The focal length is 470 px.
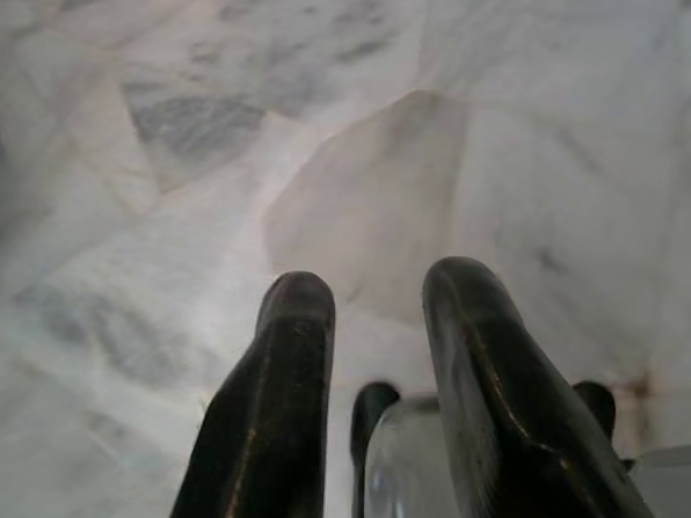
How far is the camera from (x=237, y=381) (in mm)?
64

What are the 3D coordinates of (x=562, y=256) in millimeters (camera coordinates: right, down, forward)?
(307, -3, 660)

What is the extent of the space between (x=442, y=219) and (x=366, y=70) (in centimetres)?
24.5

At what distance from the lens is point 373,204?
0.67 m

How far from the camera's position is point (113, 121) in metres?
0.69

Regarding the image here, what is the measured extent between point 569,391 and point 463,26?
748 mm

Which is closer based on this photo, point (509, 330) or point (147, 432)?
point (509, 330)

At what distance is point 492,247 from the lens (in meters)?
0.66

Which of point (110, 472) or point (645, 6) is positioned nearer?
point (110, 472)

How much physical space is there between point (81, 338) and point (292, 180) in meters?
0.36

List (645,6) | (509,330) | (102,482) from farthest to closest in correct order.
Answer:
(645,6) → (102,482) → (509,330)

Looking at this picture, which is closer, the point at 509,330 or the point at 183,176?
the point at 509,330

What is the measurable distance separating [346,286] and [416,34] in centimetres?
38.8

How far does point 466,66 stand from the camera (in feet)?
2.27

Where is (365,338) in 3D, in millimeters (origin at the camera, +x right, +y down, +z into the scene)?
(28, 110, 648)

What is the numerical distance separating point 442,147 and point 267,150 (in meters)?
0.25

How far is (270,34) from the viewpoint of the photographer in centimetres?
69.5

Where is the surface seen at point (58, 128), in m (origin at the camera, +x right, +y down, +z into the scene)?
(-0.427, -0.195, 0.702)

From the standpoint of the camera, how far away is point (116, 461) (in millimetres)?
630

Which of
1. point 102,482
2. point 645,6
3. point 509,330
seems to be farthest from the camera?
point 645,6

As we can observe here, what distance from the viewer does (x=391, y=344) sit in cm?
64.7

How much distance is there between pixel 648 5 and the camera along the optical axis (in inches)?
31.26

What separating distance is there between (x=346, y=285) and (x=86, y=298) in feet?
1.19
